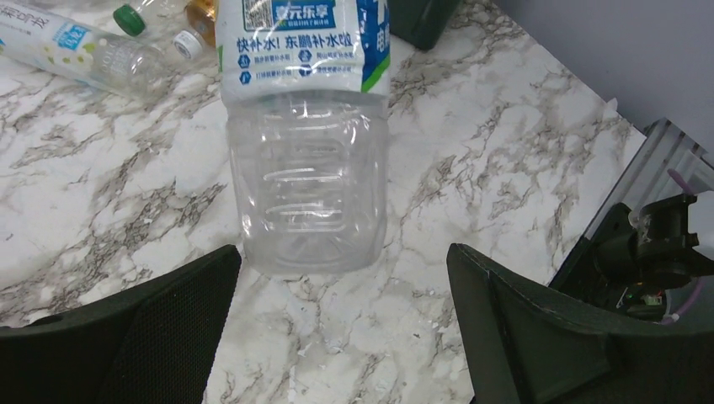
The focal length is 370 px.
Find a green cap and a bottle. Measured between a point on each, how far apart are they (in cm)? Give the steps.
Green cap: pixel (127, 18), depth ≈ 43.1 cm
Bottle: pixel (55, 44), depth ≈ 38.4 cm
Difference across the image ≈ 6.9 cm
Depth difference = 43.1 - 38.4 = 4.7 cm
Straight-line distance = √(difference across the image² + depth difference²) = √(6.9² + 4.7²) = 8.3 cm
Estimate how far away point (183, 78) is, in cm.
46.7
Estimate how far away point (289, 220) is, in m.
0.130
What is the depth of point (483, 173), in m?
0.516
